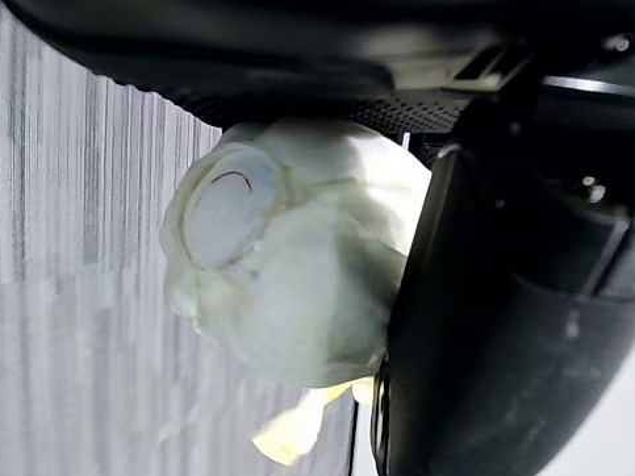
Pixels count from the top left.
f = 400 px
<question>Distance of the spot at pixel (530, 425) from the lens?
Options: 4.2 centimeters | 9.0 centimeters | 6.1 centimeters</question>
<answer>6.1 centimeters</answer>
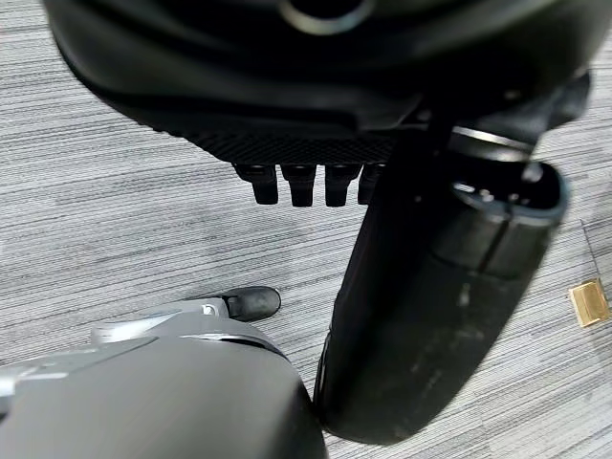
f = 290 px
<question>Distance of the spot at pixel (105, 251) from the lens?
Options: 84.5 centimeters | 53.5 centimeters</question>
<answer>53.5 centimeters</answer>
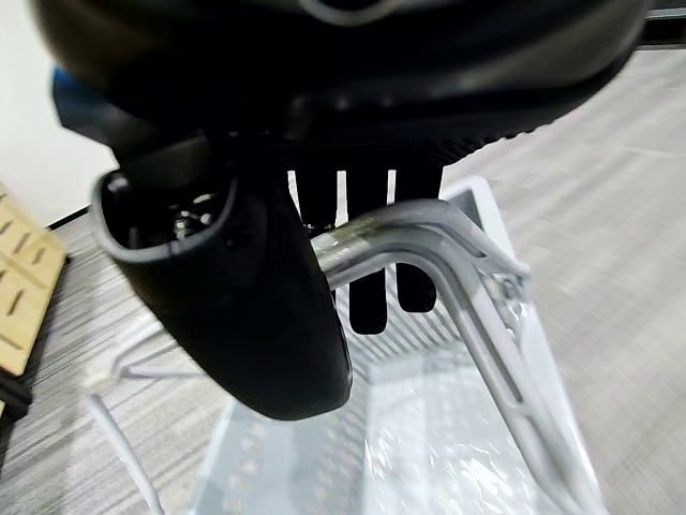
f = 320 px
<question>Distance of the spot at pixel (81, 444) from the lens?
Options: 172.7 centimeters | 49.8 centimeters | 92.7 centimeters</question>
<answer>92.7 centimeters</answer>
